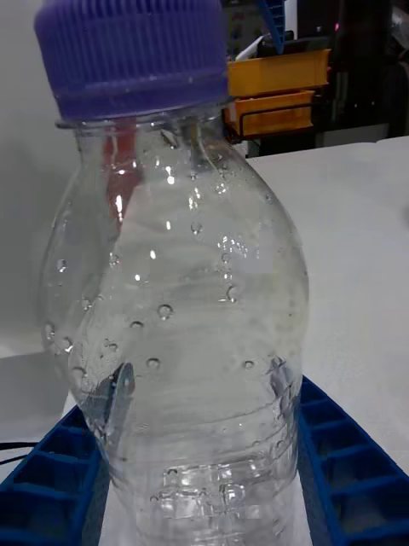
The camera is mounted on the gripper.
pixel (280, 196) z-depth = 0.575m.
pixel (32, 367) distance to camera = 1.025m.
distance camera to pixel (14, 95) = 0.785m.
pixel (336, 131) depth from viewpoint = 1.272m.
pixel (327, 49) camera depth = 1.123m.
3D distance between pixel (327, 49) and pixel (278, 82) = 0.191m.
